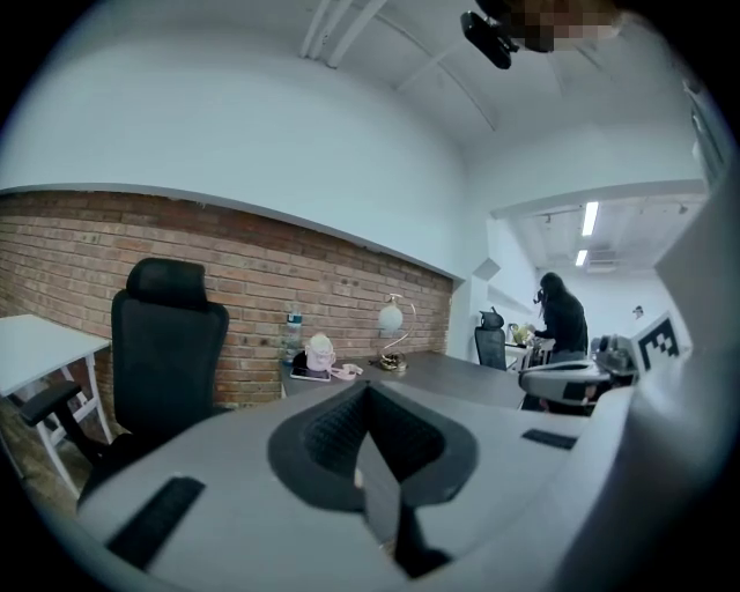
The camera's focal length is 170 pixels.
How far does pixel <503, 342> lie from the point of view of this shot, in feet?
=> 4.7
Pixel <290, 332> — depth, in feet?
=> 2.4
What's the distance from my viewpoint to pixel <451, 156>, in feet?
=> 4.9
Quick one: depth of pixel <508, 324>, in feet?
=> 9.1
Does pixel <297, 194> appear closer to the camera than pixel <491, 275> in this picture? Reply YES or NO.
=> YES
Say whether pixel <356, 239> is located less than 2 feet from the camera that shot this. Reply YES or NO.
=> NO
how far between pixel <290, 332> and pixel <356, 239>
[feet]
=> 1.9
